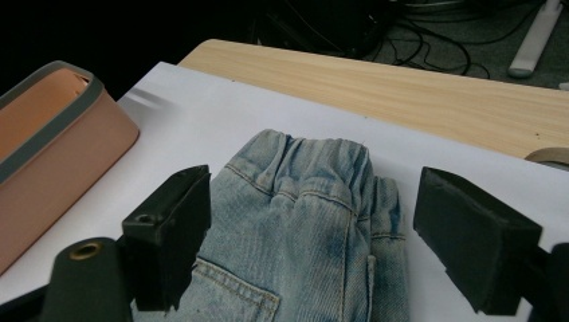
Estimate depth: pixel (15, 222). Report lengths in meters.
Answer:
0.312 m.
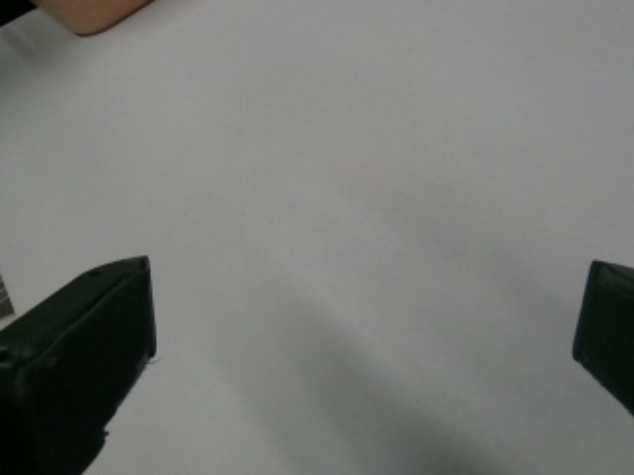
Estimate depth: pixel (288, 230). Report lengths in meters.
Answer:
0.203 m.
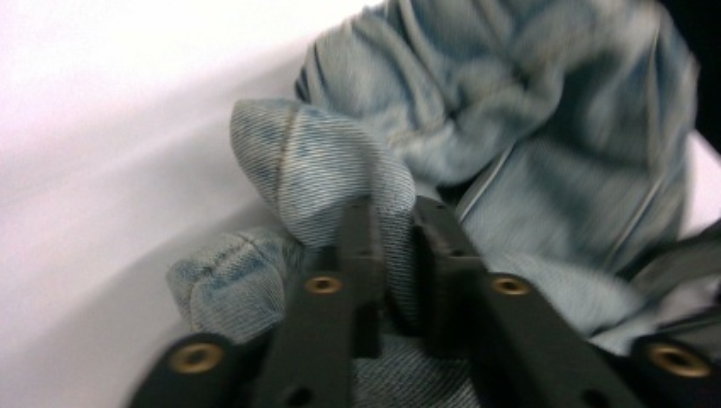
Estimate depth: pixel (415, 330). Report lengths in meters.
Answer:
0.089 m.
